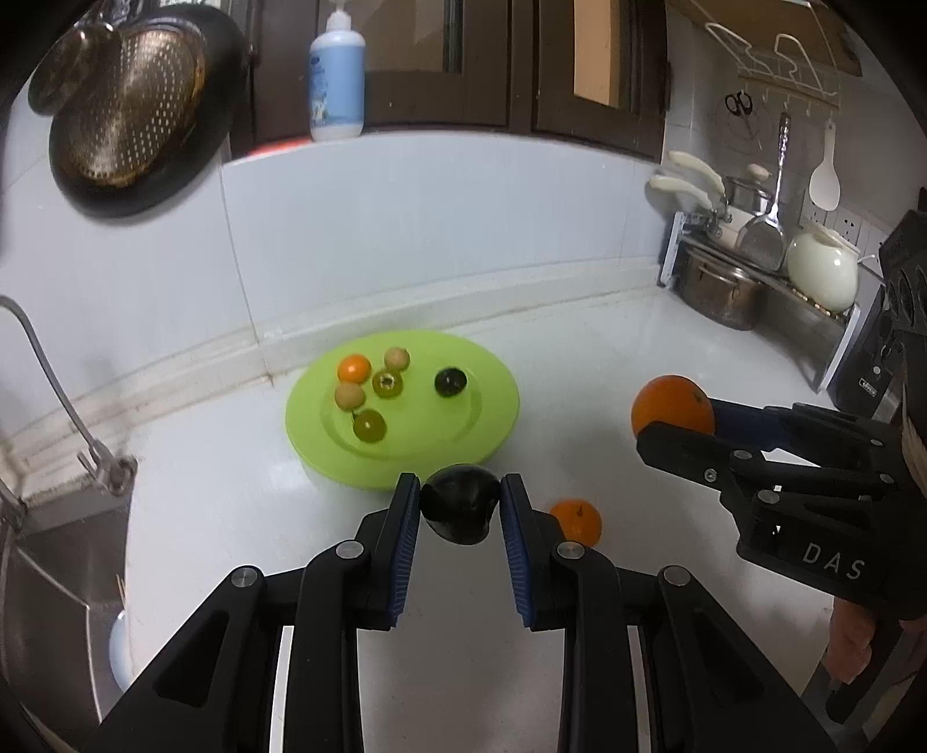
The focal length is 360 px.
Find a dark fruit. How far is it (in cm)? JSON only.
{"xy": [458, 497], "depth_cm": 10.8}
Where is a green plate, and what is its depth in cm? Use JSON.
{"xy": [433, 432], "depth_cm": 31.1}
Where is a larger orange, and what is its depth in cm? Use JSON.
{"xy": [671, 398], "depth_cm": 13.2}
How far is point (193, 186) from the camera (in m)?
0.23
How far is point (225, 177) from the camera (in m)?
0.24
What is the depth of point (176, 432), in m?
0.30
